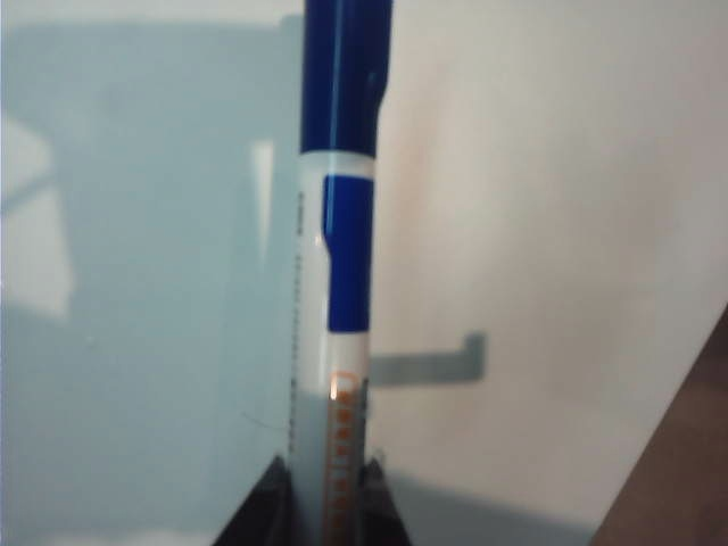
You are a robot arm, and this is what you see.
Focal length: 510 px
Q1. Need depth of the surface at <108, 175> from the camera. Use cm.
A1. 15.0 centimetres

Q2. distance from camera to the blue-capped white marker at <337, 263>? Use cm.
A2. 8.1 centimetres

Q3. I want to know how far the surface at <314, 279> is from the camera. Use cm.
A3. 8.2 centimetres

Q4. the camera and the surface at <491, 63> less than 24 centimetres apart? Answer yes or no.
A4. yes

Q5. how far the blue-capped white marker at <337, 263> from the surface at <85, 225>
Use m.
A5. 0.108 metres

